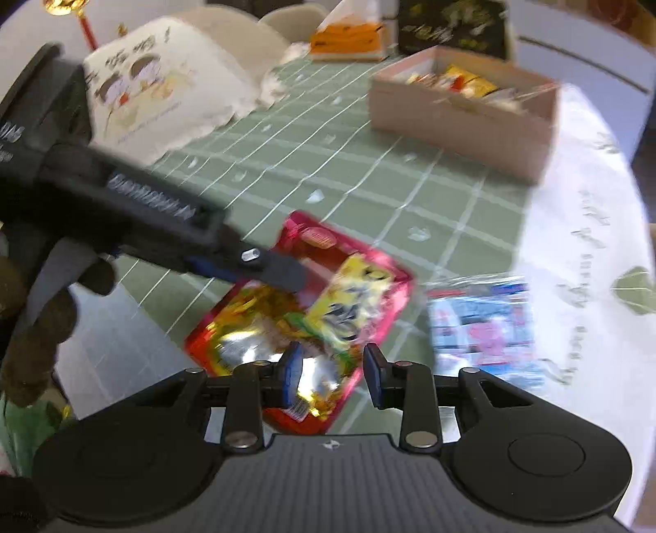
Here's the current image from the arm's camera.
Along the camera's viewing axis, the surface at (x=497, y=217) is 21.5 cm out.
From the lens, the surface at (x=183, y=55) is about 35.4 cm away.
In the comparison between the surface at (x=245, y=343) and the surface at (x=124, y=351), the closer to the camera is the surface at (x=245, y=343).
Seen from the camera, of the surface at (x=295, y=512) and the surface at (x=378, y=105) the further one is the surface at (x=378, y=105).
